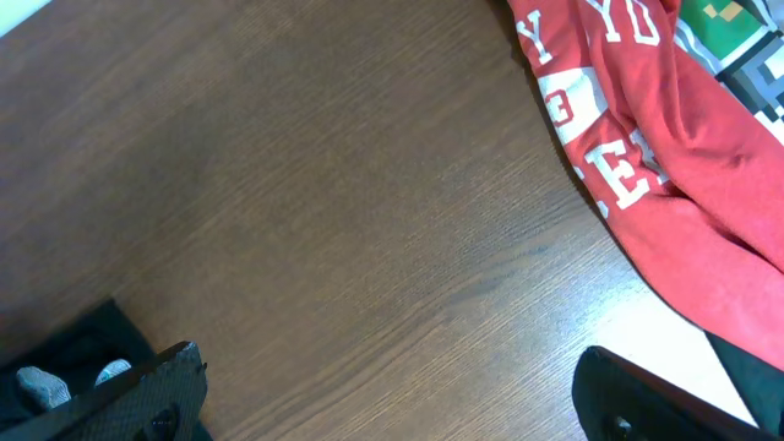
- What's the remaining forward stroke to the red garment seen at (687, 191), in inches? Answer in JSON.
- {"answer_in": 8.0}
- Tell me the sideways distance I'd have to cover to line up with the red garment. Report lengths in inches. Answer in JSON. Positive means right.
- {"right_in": 8.7}
